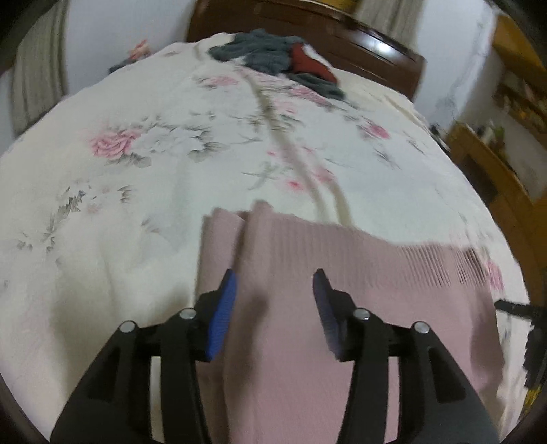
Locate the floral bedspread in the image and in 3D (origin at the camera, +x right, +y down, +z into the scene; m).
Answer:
[137,171], at (-0.187, -0.073, 0.235)

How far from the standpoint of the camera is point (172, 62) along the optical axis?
578 mm

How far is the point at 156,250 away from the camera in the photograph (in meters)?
0.176

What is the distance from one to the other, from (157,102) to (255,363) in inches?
20.33

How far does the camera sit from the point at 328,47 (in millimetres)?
1000

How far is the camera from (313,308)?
0.185m

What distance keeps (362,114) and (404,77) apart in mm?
1089

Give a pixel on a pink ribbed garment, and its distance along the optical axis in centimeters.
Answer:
[342,273], 22.2 centimeters

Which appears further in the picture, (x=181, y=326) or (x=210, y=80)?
(x=210, y=80)

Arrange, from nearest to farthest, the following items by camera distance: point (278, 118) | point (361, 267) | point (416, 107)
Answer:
point (361, 267), point (278, 118), point (416, 107)

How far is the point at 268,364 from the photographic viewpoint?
139 mm

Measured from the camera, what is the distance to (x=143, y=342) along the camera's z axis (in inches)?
2.41

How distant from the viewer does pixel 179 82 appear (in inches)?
17.96

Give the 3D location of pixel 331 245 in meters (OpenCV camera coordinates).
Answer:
(0.066, 0.024, 0.243)

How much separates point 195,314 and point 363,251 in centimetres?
21.8

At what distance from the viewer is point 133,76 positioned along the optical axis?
1.477 feet

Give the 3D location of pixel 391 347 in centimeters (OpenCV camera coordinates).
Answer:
(4.6, 4.8, 6.3)

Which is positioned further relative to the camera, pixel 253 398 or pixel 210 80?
pixel 210 80

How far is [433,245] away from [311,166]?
0.854 ft
